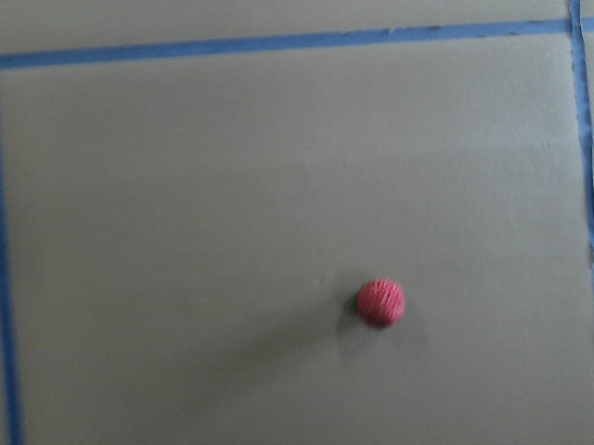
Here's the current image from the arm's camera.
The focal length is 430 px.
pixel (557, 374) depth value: 0.301 m
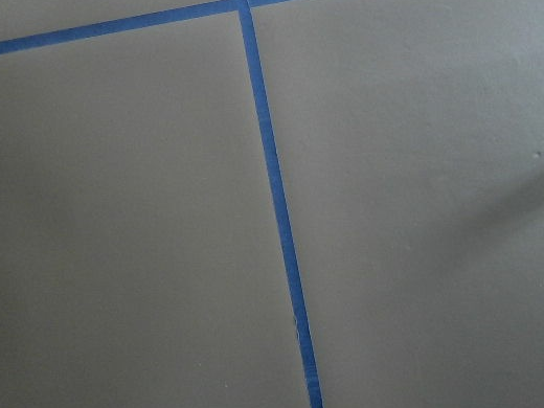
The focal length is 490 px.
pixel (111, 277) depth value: 0.387 m
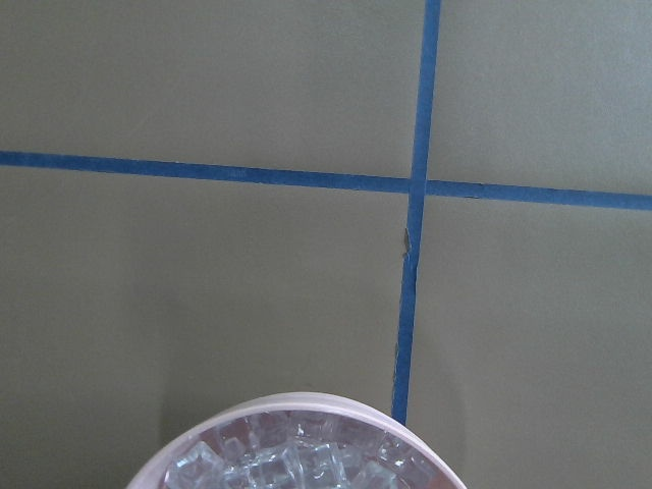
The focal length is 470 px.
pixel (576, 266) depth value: 0.314 m
